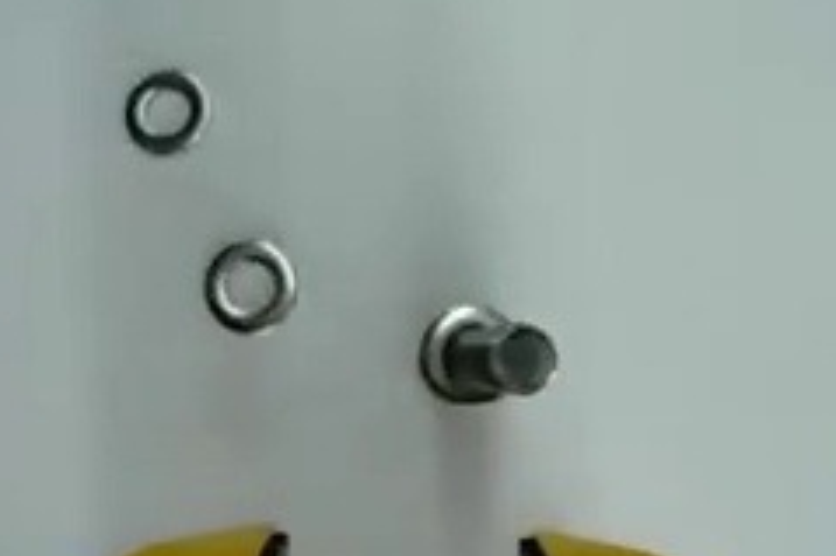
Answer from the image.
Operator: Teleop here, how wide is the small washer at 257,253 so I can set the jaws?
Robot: Looks like 1.8 centimetres.
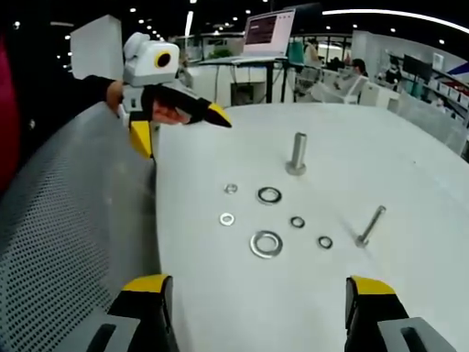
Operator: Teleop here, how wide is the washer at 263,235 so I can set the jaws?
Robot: Looks like 3.5 centimetres.
